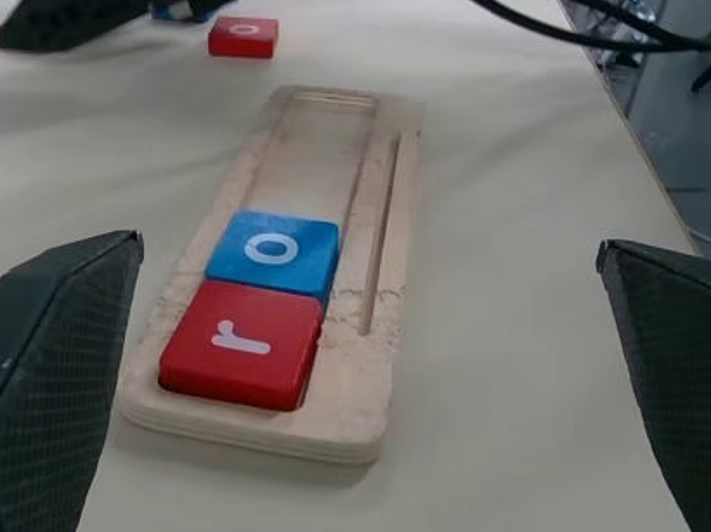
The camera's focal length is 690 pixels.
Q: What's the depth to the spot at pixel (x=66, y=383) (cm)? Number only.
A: 7.4
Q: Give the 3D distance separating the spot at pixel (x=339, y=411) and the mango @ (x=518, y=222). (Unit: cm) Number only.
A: no mango in this image
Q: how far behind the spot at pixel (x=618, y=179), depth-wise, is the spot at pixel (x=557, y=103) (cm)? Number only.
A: 4.6
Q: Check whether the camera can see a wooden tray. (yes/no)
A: yes
